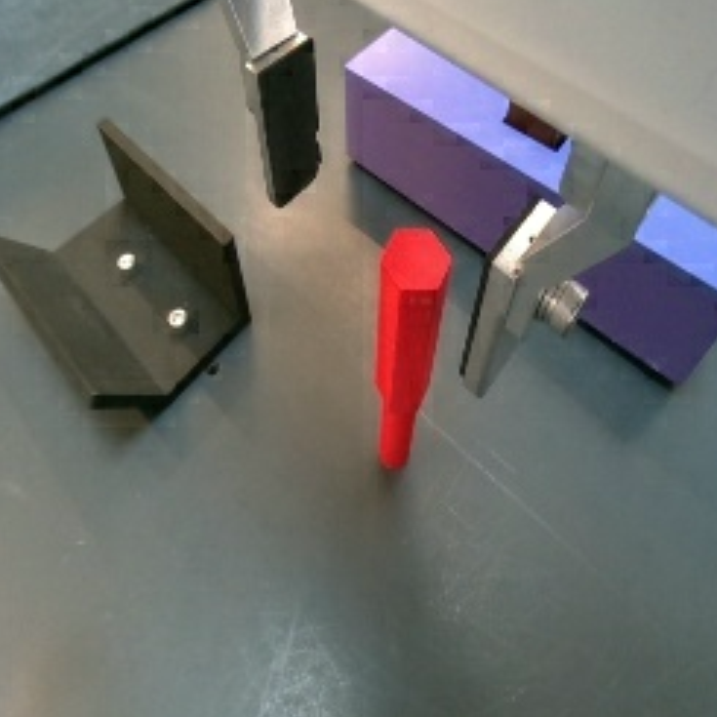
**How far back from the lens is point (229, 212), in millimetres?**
303

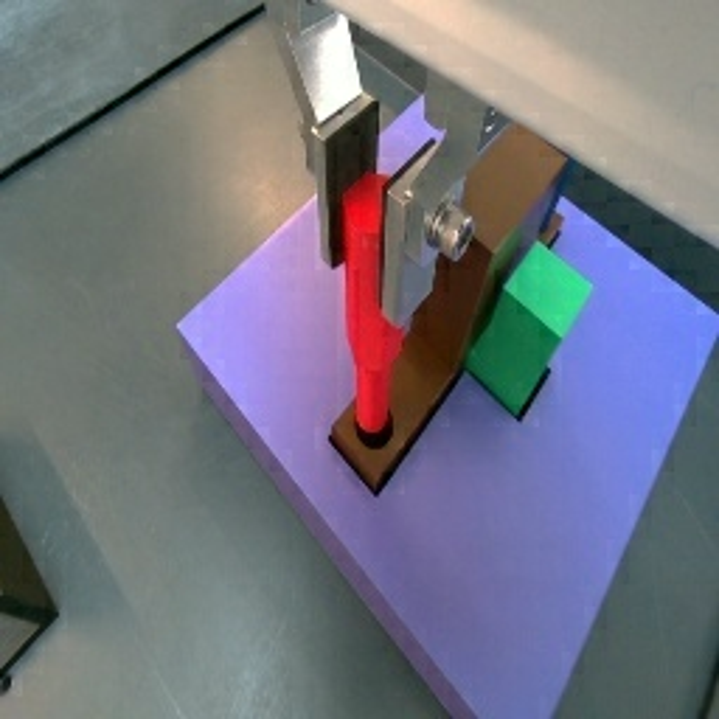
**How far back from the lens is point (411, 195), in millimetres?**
114

